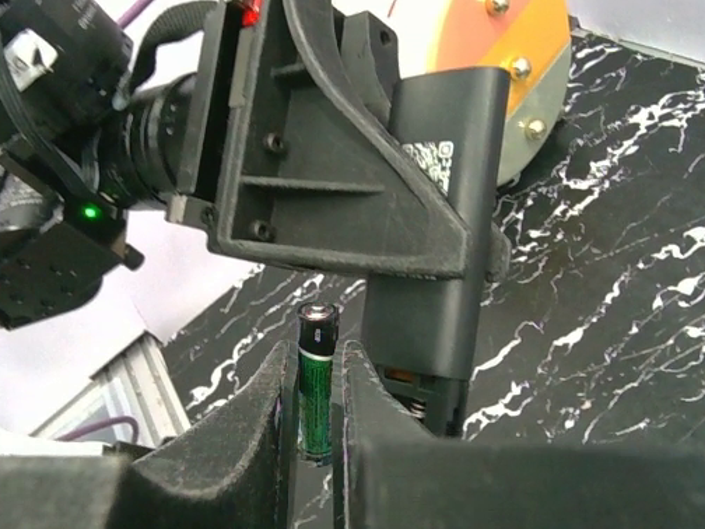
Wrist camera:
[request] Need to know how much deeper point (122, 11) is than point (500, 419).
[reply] approx. 8.0 cm
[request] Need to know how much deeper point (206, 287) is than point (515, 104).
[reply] approx. 17.2 cm
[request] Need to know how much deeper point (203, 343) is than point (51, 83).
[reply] approx. 52.7 cm
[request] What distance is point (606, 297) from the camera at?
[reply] approx. 56.2 cm
